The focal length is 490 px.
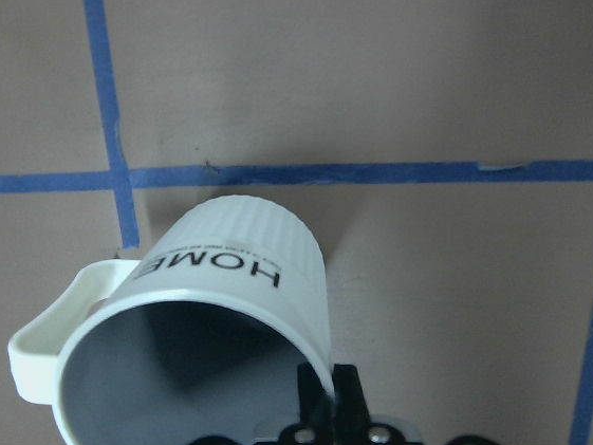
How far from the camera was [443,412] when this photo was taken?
0.271m

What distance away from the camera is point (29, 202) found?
263mm

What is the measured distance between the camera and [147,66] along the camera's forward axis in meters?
0.231

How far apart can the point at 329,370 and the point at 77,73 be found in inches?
7.47

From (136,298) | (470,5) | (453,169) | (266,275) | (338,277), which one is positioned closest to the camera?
(136,298)

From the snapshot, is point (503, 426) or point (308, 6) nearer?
point (308, 6)

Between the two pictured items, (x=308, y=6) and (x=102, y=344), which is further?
(x=308, y=6)

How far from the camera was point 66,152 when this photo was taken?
25.1 centimetres

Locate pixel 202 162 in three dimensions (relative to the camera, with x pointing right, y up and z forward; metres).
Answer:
(-0.047, 0.030, 0.243)

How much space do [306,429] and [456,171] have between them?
15.3cm

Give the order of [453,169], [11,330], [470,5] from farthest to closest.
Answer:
[11,330] → [453,169] → [470,5]

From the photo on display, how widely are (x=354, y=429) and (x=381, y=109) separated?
0.487ft

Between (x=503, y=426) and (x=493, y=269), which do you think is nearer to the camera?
(x=493, y=269)

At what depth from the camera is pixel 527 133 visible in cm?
21.9

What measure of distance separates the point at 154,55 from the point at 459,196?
0.158 meters

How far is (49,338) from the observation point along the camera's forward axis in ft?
0.553

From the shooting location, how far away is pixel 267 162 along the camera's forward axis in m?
0.239

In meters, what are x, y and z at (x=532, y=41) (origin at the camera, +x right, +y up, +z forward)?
(0.099, 0.076, 0.207)

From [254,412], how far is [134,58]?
6.61 inches

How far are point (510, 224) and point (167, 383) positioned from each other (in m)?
0.168

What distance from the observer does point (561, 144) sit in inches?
8.61

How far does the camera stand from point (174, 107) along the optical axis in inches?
9.29

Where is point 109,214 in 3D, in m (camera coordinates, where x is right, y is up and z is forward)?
(-0.099, 0.004, 0.259)
